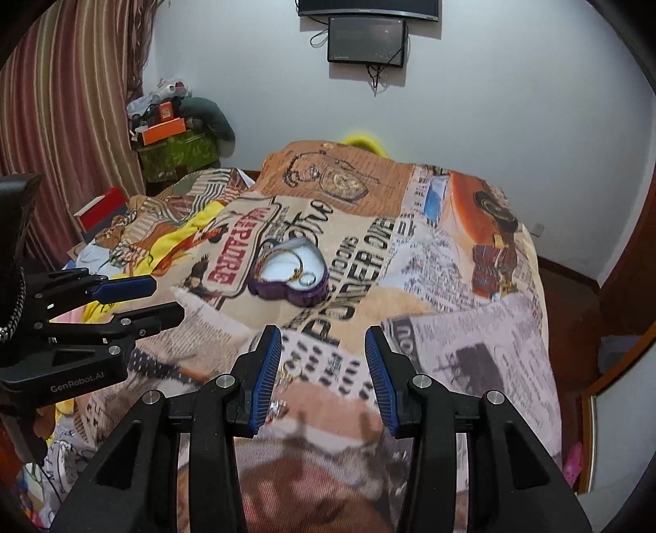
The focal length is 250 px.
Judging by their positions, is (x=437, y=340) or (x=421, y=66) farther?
(x=421, y=66)

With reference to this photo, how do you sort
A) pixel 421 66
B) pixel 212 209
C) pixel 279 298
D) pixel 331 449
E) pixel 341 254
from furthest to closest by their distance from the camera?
pixel 421 66, pixel 212 209, pixel 341 254, pixel 279 298, pixel 331 449

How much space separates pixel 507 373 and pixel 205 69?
2083 mm

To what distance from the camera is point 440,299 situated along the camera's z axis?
31.1 centimetres

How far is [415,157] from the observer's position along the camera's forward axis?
124.7 centimetres

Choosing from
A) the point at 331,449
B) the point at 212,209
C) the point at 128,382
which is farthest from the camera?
the point at 212,209

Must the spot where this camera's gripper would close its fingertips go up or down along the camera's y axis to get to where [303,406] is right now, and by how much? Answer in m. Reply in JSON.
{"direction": "down", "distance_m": 0.077}

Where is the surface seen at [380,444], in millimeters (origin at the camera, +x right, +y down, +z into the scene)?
(46, 131, 155)

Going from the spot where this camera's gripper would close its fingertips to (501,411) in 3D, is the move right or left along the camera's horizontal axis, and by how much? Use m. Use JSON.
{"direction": "right", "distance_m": 0.056}

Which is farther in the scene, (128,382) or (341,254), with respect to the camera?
(341,254)

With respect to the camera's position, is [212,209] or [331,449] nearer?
[331,449]

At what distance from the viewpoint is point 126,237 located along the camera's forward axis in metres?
0.697

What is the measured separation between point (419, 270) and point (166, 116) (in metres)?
1.577

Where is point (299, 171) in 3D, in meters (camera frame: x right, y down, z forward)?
(-0.052, -0.260, 0.622)

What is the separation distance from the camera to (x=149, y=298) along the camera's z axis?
1.023ft

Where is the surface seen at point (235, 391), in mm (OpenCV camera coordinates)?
(-27, 39, 73)

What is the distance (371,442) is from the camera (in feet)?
0.517

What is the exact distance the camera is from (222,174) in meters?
1.011

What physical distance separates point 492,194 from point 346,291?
603 mm

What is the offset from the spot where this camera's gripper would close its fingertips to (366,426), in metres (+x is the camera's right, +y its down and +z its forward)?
(0.036, 0.087, 0.043)

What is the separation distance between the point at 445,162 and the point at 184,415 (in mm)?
1504

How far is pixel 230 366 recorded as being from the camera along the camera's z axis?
220 mm

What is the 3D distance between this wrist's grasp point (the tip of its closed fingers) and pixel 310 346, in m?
0.121

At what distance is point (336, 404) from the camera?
19.3 centimetres

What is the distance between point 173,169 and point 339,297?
150.4cm

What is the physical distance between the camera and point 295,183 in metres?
0.600

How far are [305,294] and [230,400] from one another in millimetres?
238
